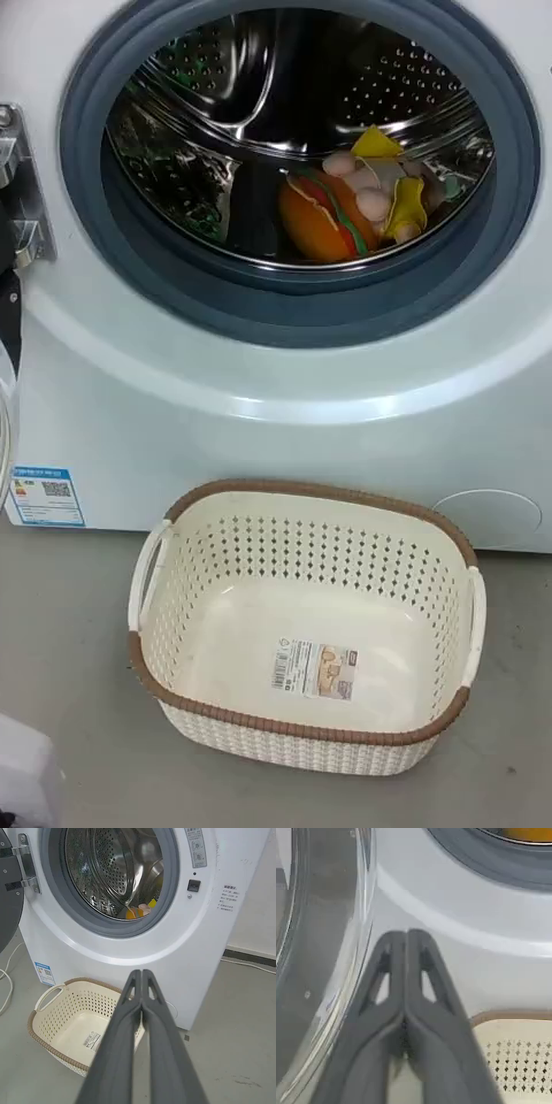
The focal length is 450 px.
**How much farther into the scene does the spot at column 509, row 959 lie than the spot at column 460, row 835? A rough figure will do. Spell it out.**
Eighty-four millimetres.

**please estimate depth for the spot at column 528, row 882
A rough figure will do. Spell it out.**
Four hundred ninety millimetres.

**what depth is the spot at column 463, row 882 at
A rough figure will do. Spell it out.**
Four hundred ninety-seven millimetres.

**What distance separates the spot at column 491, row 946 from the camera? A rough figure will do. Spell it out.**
Five hundred thirty-four millimetres.

